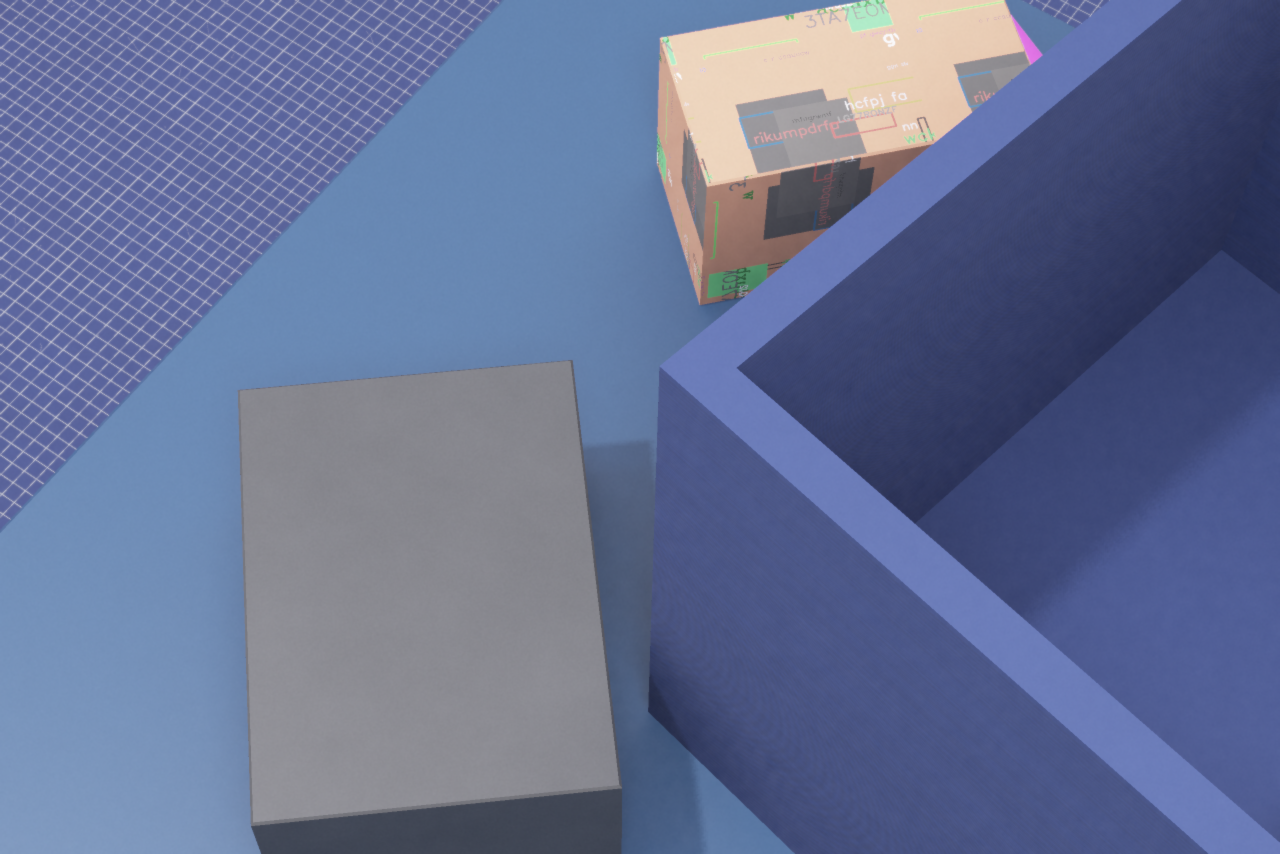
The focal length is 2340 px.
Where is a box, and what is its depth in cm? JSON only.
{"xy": [425, 618], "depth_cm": 72.6}
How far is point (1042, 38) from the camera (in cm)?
93.5
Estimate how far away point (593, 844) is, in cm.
73.7
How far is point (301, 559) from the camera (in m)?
0.74
